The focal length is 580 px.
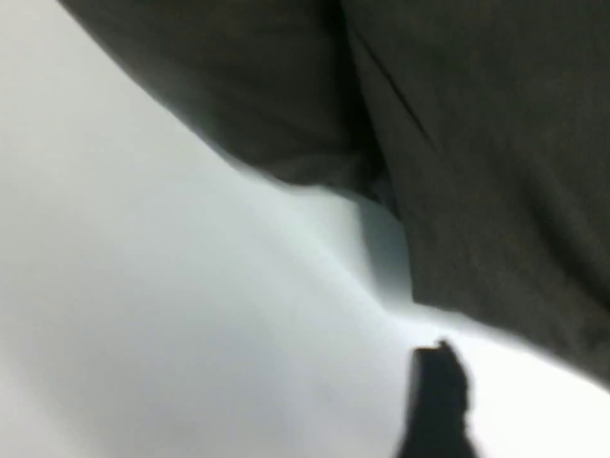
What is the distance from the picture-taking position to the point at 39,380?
223 mm

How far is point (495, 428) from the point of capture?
0.219 metres

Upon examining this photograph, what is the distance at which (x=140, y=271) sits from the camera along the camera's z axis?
0.228m

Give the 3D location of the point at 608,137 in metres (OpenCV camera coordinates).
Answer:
(0.119, -0.036, 0.223)

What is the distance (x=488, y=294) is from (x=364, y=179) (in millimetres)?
65

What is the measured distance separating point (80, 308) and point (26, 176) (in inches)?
2.24

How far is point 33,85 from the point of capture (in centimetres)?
23.8

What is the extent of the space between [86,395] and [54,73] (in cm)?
12.8

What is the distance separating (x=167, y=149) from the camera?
9.22 inches

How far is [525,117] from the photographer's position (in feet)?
0.726

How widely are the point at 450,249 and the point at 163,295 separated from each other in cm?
11.1

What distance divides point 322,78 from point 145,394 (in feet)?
0.460

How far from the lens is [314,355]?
22.3 centimetres

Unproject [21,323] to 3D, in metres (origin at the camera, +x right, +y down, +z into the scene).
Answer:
(-0.108, 0.036, 0.226)

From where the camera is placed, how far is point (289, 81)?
229 millimetres

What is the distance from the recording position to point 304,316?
0.225 m

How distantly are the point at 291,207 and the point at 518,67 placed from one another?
0.104 meters

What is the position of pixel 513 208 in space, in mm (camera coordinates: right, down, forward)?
(79, -8, 216)
